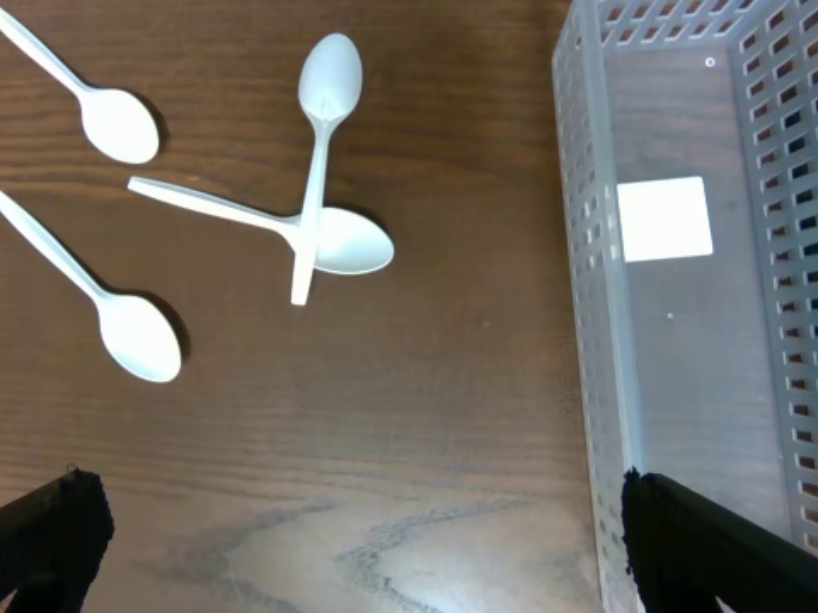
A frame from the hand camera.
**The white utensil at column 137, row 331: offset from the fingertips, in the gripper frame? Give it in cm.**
It's 12.8 cm to the left, 8.1 cm down and 20.9 cm forward.

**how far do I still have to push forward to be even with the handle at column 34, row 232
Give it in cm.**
Roughly 25.1 cm.

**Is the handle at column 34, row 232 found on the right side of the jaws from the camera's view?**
no

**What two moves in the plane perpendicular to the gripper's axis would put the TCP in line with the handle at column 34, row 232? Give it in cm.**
Aligning the claw with the handle at column 34, row 232 in the gripper's own frame takes 19.8 cm to the left and 3.5 cm down.

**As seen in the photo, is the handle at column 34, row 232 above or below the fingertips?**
The handle at column 34, row 232 appears above the fingertips in the photo.

